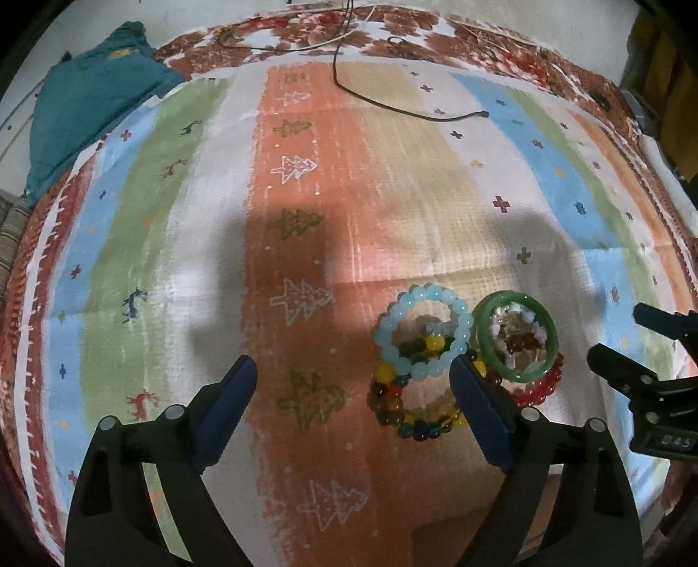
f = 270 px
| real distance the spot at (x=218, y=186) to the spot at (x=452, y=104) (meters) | 0.325 |
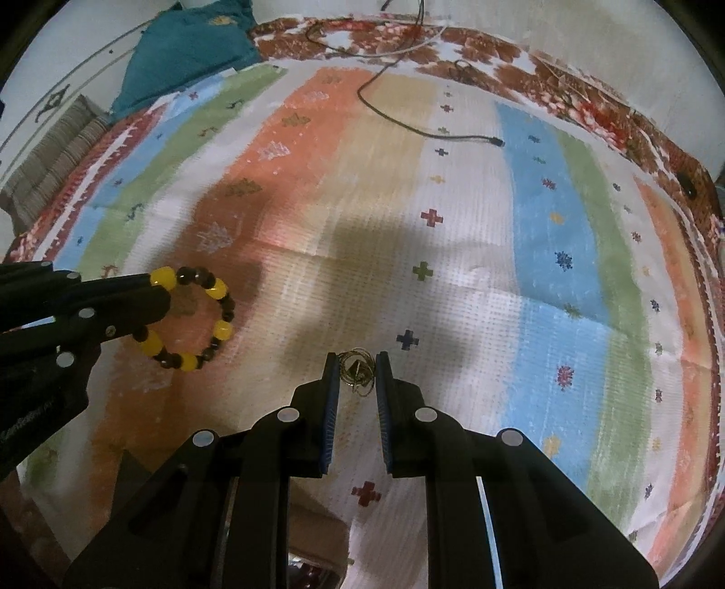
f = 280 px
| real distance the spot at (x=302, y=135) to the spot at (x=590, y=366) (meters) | 0.395 |
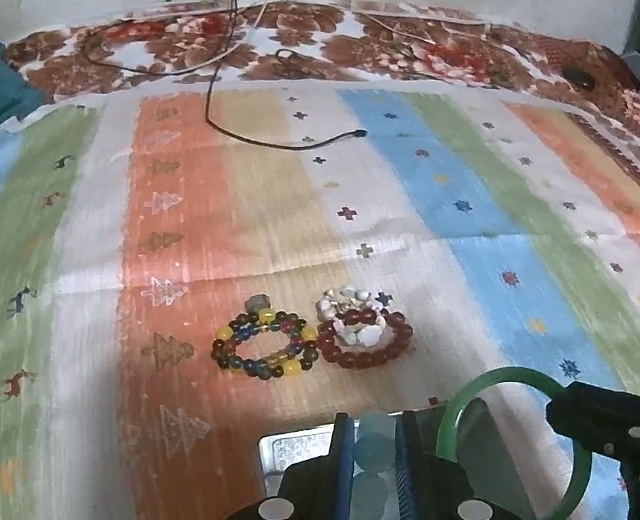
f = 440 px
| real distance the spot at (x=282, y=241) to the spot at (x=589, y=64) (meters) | 1.064 |
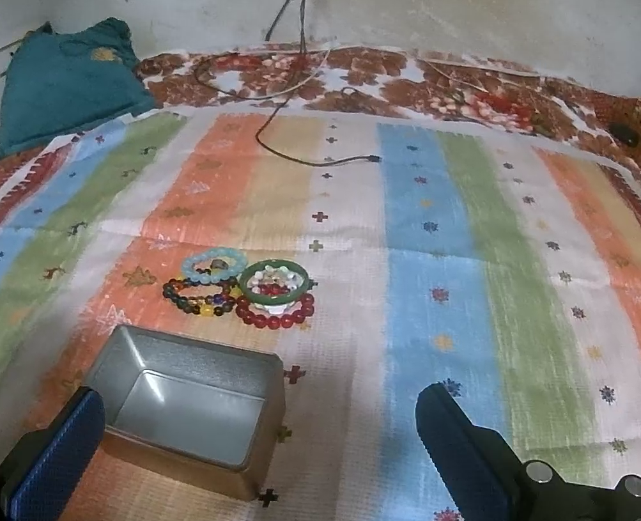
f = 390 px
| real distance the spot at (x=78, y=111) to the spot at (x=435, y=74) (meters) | 0.870 |
